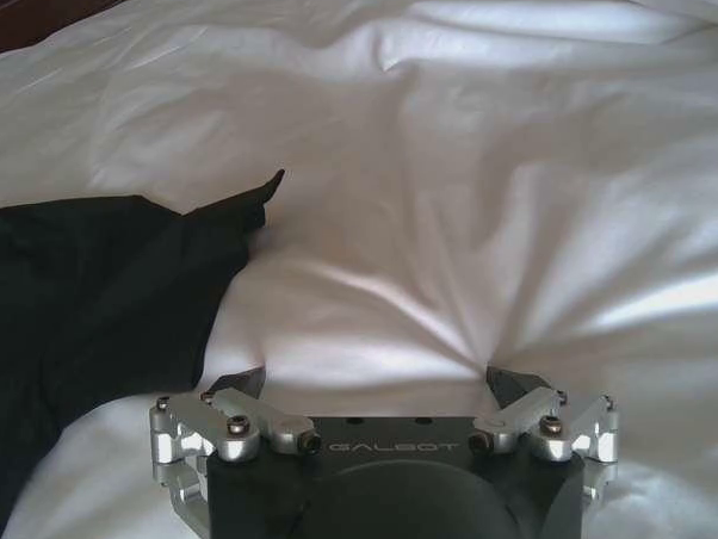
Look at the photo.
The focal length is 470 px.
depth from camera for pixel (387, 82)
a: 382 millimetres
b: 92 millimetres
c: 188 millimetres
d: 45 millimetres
a: 382 millimetres

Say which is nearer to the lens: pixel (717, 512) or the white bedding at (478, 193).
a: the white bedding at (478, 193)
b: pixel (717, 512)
b: pixel (717, 512)

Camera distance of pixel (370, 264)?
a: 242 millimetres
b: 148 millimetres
a: 242 millimetres

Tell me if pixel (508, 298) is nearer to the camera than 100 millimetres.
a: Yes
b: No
b: No

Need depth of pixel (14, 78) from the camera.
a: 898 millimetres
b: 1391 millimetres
a: 898 millimetres

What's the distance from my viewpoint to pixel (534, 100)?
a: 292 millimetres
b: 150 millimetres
a: 292 millimetres

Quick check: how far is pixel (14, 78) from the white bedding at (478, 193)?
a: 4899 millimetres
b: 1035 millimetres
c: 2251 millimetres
b: 1035 millimetres

